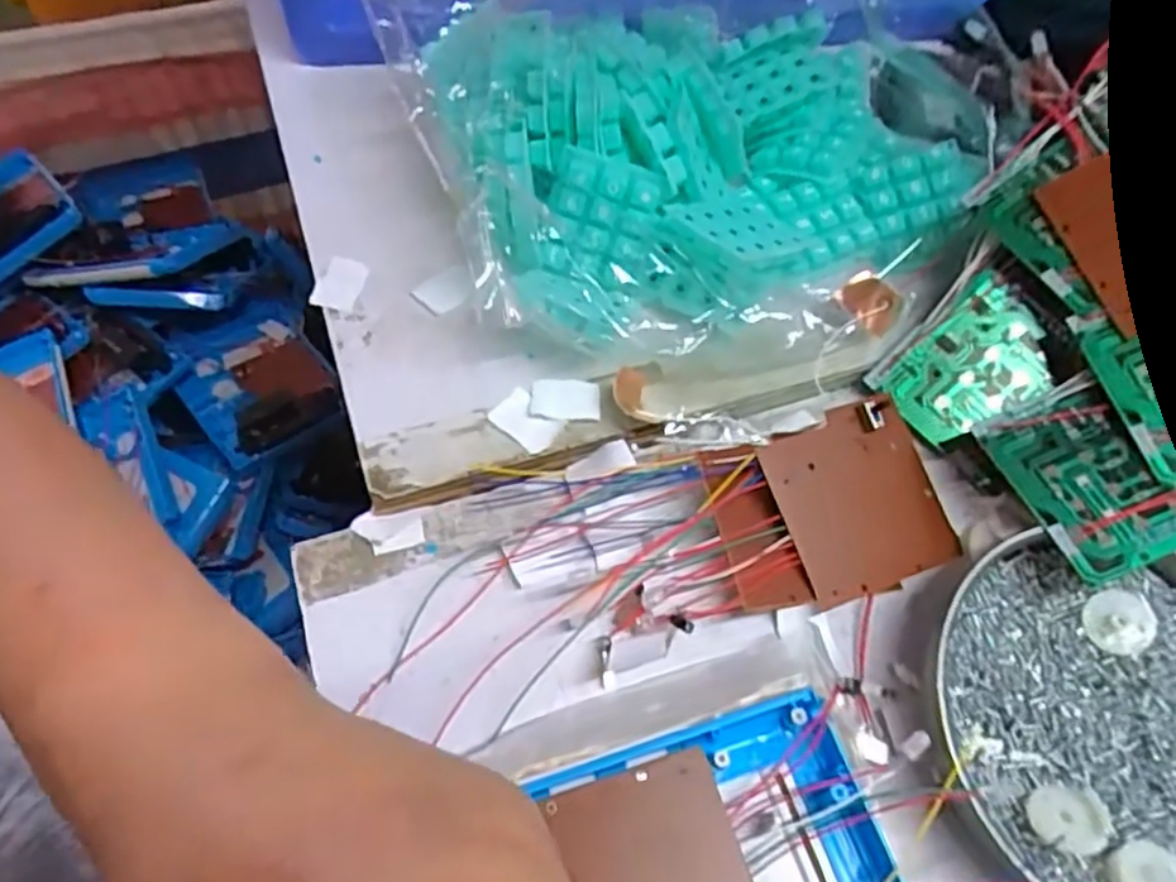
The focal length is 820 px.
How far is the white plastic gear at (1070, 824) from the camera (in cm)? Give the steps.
Opposite edges: (1026, 817), (1111, 818)
Real size ≈ 2.8 cm
Apparent size = √((1111 − 1026)² + (818 − 817)²) = 85 px
Distance from the camera = focal length × real size / apparent size = 820 × 2.8 / 85 = 27.0 cm
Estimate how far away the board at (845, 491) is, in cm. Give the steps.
Opposite edges: (826, 414), (899, 582)
Real size ≈ 7.4 cm
Apparent size = √((899 − 826)² + (582 − 414)²) = 183 px
Distance from the camera = focal length × real size / apparent size = 820 × 7.4 / 183 = 33.2 cm
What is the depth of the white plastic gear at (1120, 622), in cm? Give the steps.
Opposite edges: (1081, 621), (1158, 621)
Real size ≈ 2.9 cm
Apparent size = 1158 − 1081 = 77 px
Distance from the camera = focal length × real size / apparent size = 820 × 2.9 / 77 = 30.9 cm
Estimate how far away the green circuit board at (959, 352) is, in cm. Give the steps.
Opposite edges: (915, 431), (1033, 313)
Real size ≈ 7.2 cm
Apparent size = √((1033 − 915)² + (431 − 313)²) = 167 px
Distance from the camera = focal length × real size / apparent size = 820 × 7.2 / 167 = 35.4 cm
